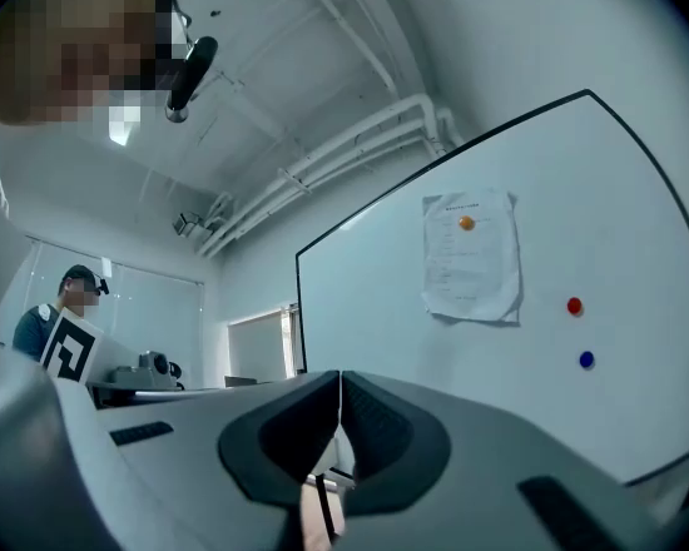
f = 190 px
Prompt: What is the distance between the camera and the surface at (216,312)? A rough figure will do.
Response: The surface at (216,312) sits about 2.6 metres away.

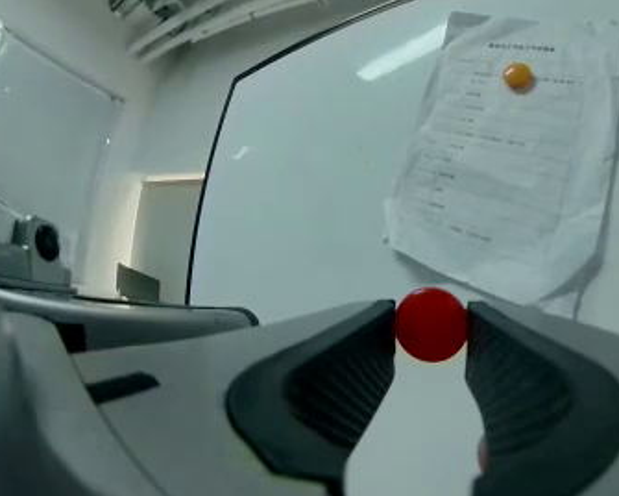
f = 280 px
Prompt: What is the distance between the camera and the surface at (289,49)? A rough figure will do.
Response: The surface at (289,49) sits about 0.5 metres away.

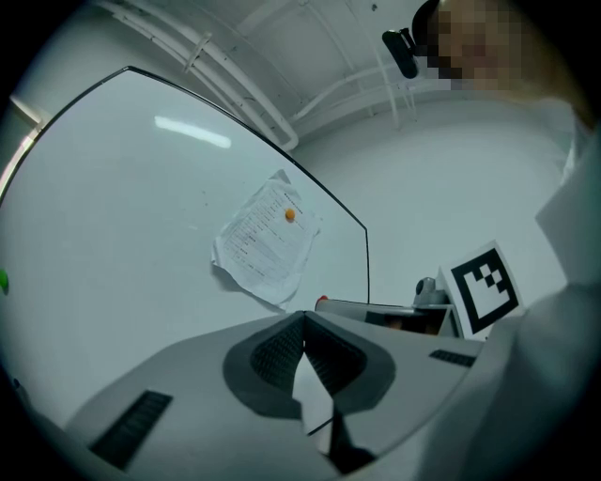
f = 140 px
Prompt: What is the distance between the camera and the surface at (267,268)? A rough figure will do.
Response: The surface at (267,268) sits about 0.3 metres away.

